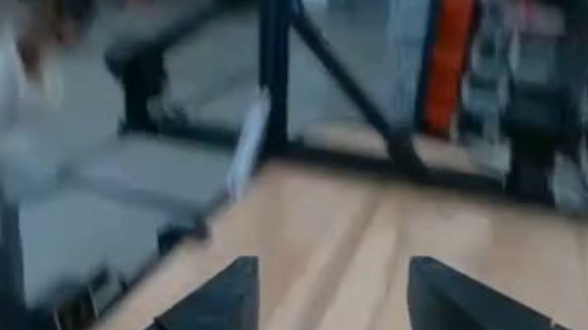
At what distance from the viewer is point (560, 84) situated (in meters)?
0.64

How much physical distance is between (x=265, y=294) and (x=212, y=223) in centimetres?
15.5

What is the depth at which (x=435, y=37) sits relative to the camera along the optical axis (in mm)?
2723

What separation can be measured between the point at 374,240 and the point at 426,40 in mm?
2368

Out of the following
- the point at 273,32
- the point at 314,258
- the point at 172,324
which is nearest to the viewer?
the point at 172,324

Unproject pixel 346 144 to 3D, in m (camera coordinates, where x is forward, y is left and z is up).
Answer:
(0.847, -0.082, 0.032)

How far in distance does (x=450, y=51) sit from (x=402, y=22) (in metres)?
0.37

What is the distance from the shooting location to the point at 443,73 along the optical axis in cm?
281.1

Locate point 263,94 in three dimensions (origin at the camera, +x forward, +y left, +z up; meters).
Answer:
(0.779, 0.045, 0.102)

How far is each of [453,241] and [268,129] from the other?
1.062 ft

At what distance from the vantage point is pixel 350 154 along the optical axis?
807 millimetres

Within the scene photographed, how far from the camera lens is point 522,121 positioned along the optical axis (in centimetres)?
66.8

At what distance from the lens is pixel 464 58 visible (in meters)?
2.69

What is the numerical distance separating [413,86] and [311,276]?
256.8 centimetres

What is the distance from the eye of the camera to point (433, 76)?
2.84m

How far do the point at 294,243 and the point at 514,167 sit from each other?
316mm

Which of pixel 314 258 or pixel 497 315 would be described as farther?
pixel 314 258

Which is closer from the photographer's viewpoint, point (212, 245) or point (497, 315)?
point (497, 315)

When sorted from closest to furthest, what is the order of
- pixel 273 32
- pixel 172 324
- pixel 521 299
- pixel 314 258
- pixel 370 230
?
pixel 172 324 → pixel 521 299 → pixel 314 258 → pixel 370 230 → pixel 273 32

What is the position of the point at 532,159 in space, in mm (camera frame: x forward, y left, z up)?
(692, -308, 7)

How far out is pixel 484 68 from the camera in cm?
251.0

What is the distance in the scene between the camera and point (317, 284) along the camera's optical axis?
1.783 feet

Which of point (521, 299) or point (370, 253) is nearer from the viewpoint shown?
point (521, 299)
